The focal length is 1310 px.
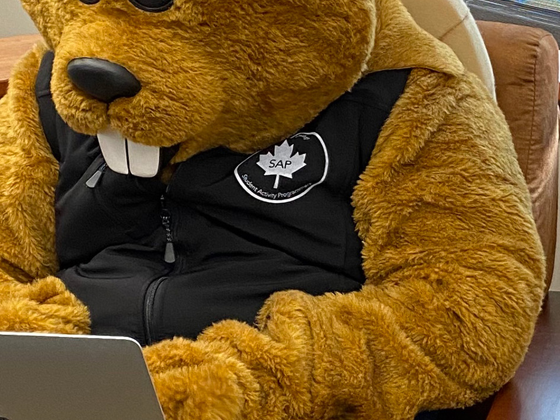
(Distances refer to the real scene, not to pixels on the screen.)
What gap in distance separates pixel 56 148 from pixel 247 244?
25cm

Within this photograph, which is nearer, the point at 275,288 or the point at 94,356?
the point at 94,356

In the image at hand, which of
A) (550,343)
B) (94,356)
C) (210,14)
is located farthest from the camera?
(550,343)

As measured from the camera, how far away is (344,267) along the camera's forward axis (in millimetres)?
1261

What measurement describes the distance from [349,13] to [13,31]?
7.56 ft

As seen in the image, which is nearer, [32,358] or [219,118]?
[32,358]

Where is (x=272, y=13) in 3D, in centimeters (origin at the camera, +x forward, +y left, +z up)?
(114, 1, 17)

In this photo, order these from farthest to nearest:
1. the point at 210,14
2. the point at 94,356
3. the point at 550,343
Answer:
the point at 550,343 > the point at 210,14 > the point at 94,356

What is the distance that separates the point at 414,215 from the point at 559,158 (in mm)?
460

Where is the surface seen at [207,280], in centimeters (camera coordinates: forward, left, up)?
(127, 7, -7)

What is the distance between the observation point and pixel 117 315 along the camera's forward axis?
1.28 m

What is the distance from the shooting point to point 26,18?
3155 millimetres

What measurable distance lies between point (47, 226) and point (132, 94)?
0.98ft

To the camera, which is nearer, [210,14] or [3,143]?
[210,14]

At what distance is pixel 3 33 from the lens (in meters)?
3.40

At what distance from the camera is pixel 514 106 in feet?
4.58

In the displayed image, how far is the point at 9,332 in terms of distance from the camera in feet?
3.34

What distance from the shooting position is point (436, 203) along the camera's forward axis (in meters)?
1.22

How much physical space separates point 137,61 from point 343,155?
0.24 m

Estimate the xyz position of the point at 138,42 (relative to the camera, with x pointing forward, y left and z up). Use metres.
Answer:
(1.12, 0.12, 0.14)

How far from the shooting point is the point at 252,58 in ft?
3.78

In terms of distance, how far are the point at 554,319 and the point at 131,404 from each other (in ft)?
1.88

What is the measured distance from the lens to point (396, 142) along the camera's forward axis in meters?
1.23
